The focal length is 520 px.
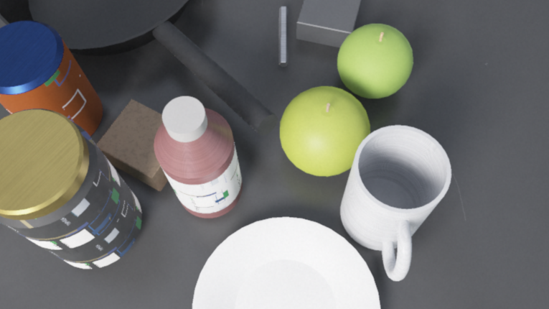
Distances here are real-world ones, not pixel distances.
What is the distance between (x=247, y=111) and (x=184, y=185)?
0.085 meters

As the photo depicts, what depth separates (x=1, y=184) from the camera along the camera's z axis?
1.081 feet

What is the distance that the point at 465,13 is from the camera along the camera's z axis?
1.850ft

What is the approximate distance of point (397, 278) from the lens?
387 mm

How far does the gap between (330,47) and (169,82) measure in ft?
0.569

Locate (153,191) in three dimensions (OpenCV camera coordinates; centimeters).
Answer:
(-11.5, 3.5, 48.4)

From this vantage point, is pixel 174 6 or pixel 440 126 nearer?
pixel 440 126

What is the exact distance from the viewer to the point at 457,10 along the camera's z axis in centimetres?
56.6

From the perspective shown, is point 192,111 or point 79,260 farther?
point 79,260

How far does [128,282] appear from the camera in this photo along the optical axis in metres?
0.449

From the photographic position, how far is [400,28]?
1.828ft

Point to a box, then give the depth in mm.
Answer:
(329, 13), 533 mm

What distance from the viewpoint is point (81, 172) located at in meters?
0.338

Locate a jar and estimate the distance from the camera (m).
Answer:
(54, 187), 0.328 m

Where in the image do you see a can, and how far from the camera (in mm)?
(36,73), 411 mm

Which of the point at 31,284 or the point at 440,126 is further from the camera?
the point at 440,126

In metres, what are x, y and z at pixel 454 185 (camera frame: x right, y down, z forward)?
(0.166, 0.029, 0.481)

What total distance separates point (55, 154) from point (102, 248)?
0.110 metres

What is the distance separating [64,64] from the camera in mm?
426

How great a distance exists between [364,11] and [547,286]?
0.324 meters
